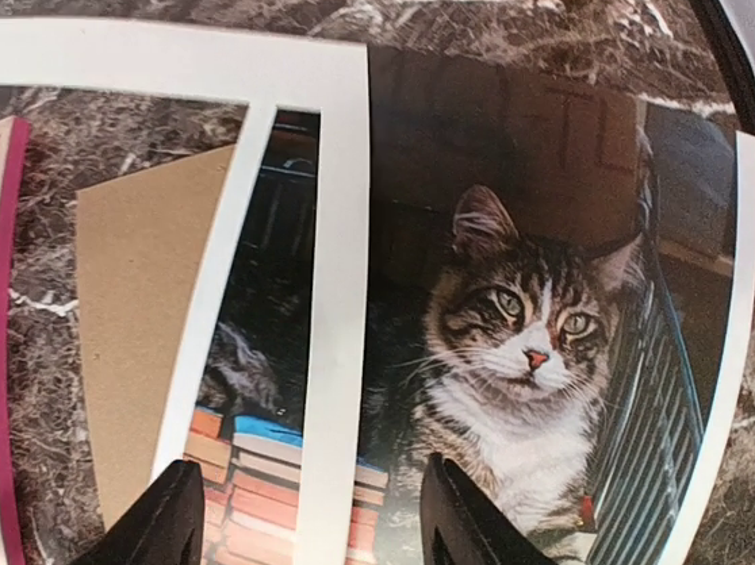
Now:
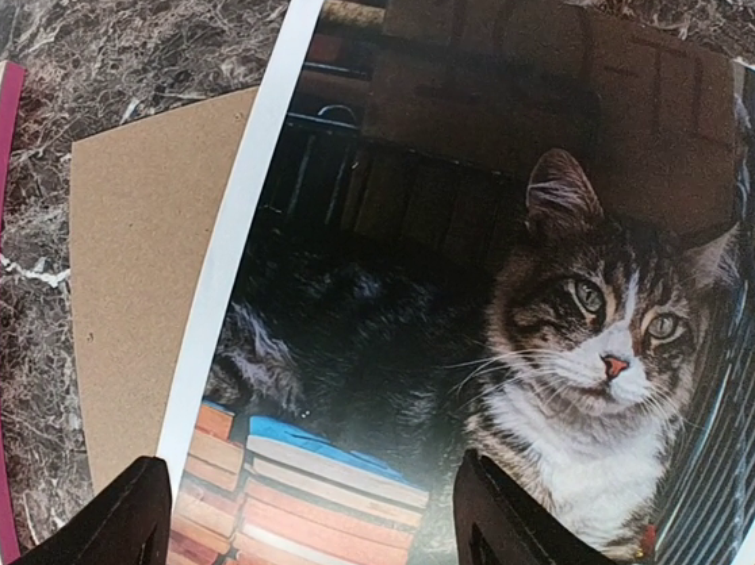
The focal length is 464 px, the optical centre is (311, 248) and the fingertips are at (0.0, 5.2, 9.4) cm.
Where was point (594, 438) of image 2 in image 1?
[524, 420]
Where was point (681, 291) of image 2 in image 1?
[590, 294]
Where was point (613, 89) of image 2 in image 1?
[527, 133]
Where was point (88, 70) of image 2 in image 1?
[89, 128]
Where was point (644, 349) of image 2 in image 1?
[561, 343]
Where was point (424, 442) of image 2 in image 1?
[380, 430]
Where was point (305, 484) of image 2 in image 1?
[283, 472]
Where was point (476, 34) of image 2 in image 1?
[412, 95]
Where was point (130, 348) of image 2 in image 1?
[132, 365]
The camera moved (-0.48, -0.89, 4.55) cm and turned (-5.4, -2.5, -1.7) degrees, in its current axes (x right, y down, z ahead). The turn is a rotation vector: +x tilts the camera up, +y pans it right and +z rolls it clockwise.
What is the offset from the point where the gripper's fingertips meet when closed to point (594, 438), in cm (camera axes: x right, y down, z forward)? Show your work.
In image 1: (524, 420)
Lens distortion: too large to triangulate
Depth by eye ≈ 14.7 cm
Right of the camera ≈ 11.0 cm
Down from the camera ≈ 7.4 cm
From the fingertips = (right, down, depth) - fingertips = (11.0, 7.4, 14.7) - (0.0, 5.2, 9.4) = (11.0, 2.2, 5.3) cm
Is that point where the fingertips would close? no
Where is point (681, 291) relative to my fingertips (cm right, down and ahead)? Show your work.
In image 1: (590, 294)
Lens distortion: too large to triangulate
Depth by eye ≈ 14.1 cm
Right of the camera ≈ 14.5 cm
Down from the camera ≈ 1.7 cm
From the fingertips = (right, down, depth) - fingertips = (14.5, 1.7, 14.1) - (0.0, 5.2, 9.4) = (14.5, -3.5, 4.7) cm
Is that point where the fingertips would close? no
